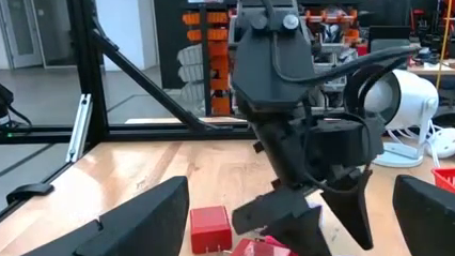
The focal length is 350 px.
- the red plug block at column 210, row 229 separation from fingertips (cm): 29.4
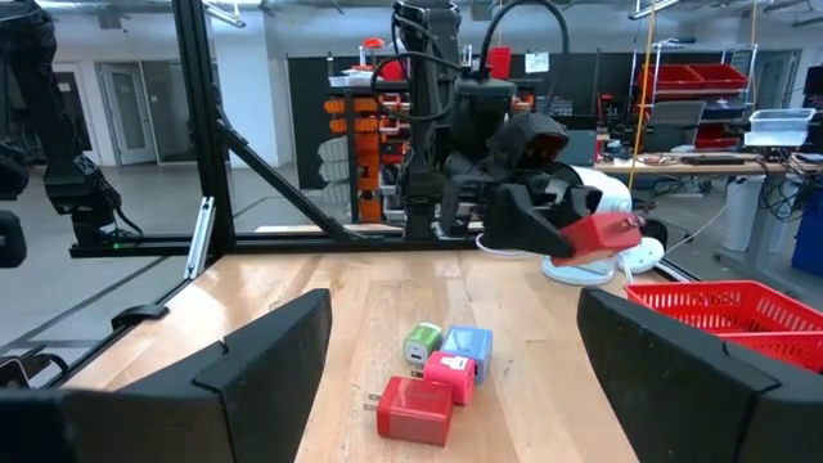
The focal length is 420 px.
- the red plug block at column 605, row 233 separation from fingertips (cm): 24.0
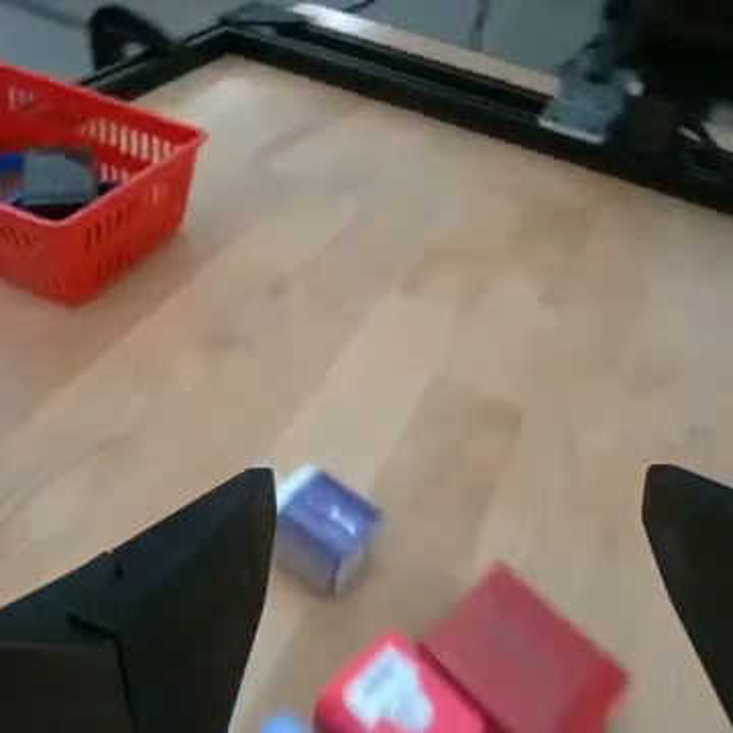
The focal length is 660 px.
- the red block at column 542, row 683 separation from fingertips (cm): 12.6
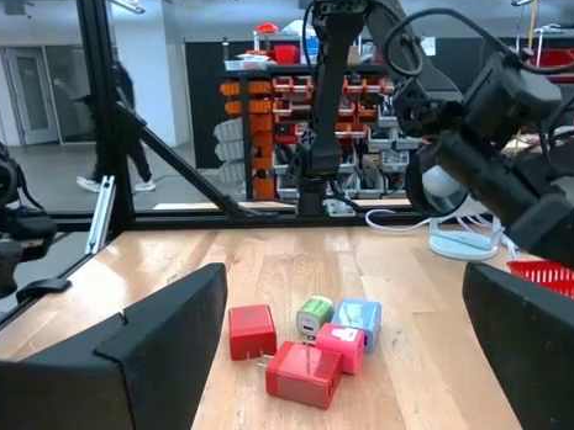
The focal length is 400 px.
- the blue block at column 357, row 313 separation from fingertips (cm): 31.4
